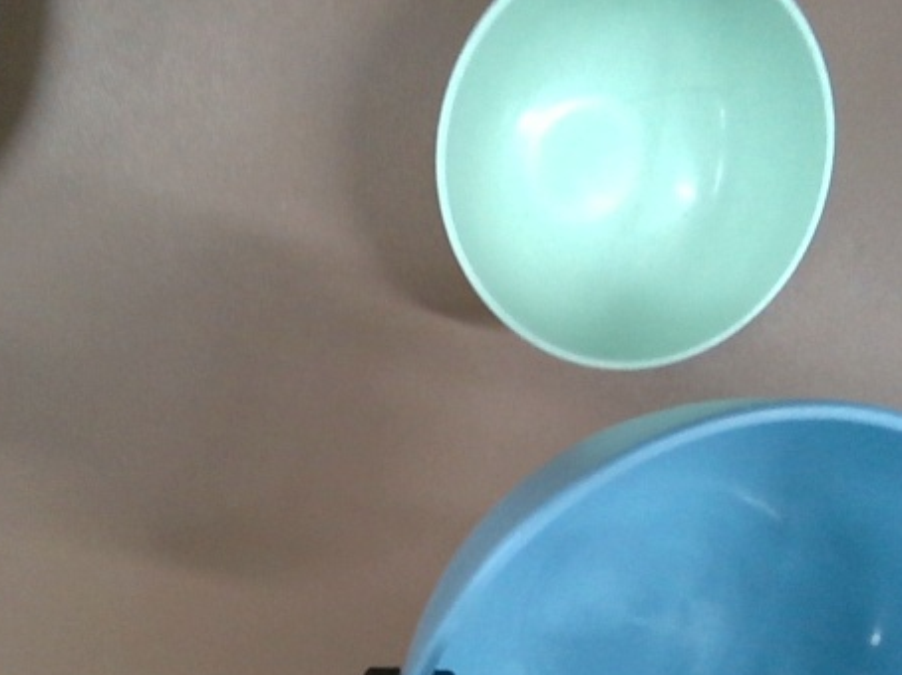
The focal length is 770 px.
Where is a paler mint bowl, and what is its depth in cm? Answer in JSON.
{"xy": [638, 161], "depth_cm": 29.5}
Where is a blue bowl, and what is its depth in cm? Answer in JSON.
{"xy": [767, 642], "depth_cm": 19.4}
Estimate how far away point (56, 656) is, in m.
0.332
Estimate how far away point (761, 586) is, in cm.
19.0
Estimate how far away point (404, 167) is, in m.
0.292
